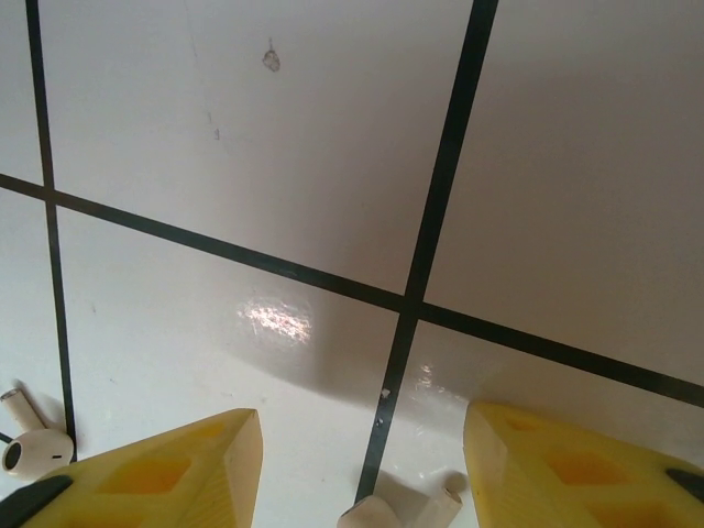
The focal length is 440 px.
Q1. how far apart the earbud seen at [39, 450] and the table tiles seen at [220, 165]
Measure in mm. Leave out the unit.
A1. 113

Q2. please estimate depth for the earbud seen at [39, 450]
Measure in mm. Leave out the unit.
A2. 135

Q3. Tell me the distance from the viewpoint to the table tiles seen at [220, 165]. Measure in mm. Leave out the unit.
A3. 94

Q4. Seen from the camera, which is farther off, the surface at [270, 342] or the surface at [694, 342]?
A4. surface at [270, 342]

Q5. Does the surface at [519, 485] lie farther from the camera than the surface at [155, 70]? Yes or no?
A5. no

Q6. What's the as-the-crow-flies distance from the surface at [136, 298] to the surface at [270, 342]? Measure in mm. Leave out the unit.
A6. 40

